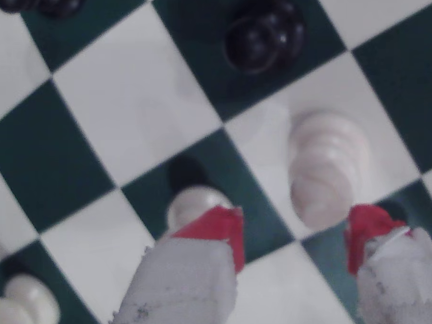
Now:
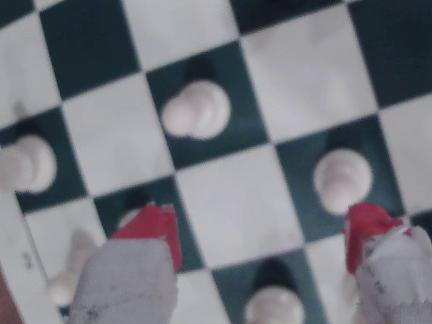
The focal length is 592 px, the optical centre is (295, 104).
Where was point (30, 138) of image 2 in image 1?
[20, 279]
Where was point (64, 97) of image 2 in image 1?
[40, 230]
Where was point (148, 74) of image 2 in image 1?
[125, 190]
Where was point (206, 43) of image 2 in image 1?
[184, 139]
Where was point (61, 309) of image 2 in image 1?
out of view
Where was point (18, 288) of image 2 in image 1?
out of view
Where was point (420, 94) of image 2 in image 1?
out of view
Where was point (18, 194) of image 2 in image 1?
out of view
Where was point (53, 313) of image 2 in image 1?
out of view
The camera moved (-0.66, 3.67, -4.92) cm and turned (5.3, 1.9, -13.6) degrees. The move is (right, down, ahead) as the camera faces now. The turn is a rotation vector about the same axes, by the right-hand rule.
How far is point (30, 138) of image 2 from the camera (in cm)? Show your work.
In image 1: (20, 279)
Lens distortion: too large to triangulate
Depth ≈ 20.9 cm
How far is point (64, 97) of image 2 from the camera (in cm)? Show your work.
In image 1: (40, 230)
Lens distortion: too large to triangulate
Depth ≈ 21.0 cm
